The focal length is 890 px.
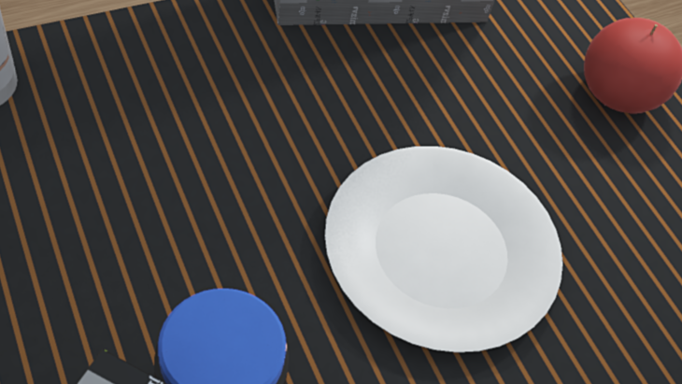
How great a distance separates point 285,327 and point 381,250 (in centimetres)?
9.6

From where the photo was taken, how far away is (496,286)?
26.15 inches

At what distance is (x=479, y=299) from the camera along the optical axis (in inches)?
25.82

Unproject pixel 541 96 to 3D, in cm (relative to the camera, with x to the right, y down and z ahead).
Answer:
(17.8, -8.4, 78.8)

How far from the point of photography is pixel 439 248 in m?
0.68

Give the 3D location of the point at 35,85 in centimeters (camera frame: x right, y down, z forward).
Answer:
(-24.8, -8.7, 72.6)

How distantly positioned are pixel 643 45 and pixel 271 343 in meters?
0.43

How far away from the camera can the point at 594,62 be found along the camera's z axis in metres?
0.76

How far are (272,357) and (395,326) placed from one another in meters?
0.17

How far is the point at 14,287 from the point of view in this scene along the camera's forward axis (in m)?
0.62

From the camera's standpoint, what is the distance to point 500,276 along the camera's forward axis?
67.0 cm

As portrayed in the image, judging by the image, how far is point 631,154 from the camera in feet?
2.50

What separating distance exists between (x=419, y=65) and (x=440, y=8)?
6.2 cm

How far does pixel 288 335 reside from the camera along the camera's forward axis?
0.62m
